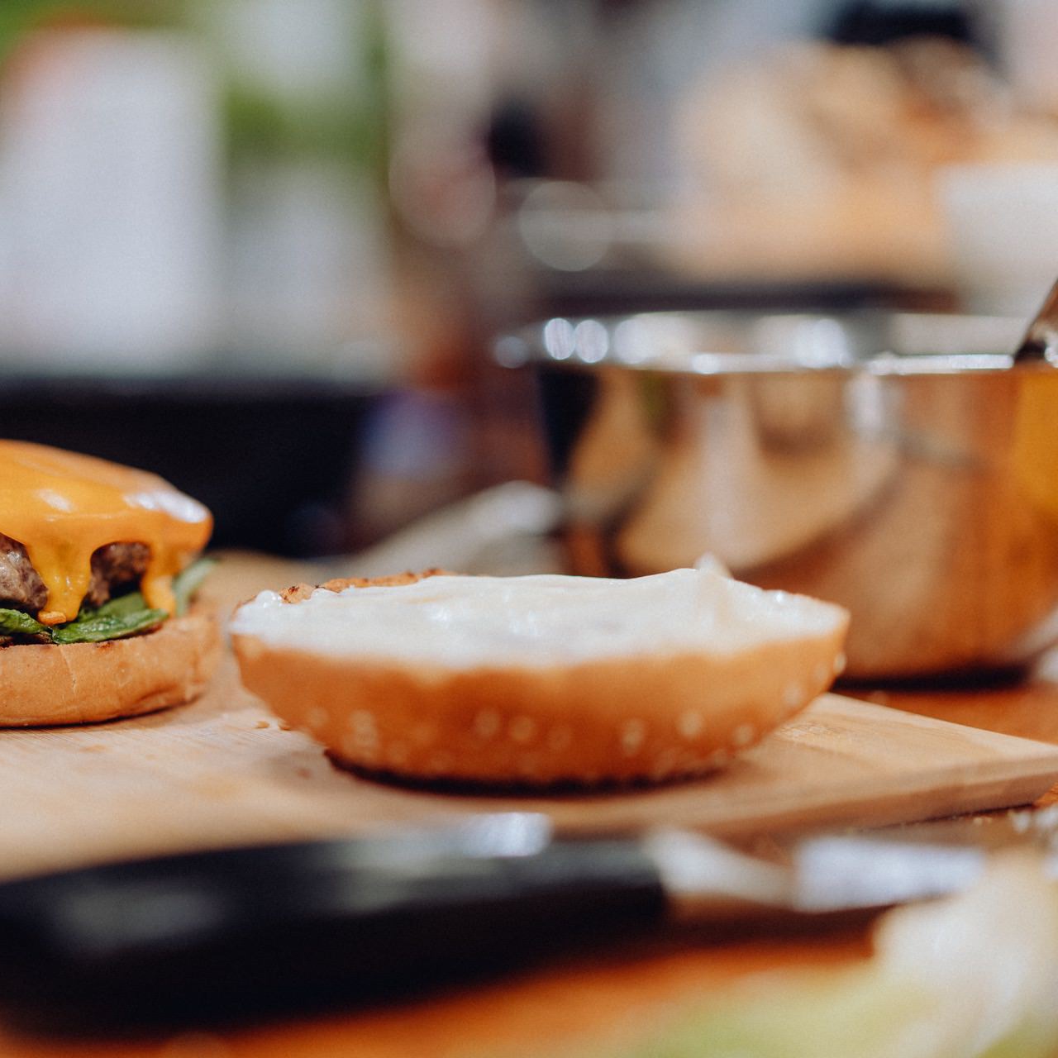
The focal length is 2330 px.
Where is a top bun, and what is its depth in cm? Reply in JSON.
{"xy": [536, 669], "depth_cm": 40.0}
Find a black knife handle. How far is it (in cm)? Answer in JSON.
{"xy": [284, 917], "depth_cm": 33.9}
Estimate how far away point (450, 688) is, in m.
0.403
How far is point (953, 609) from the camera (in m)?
0.532
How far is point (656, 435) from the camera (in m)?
0.553
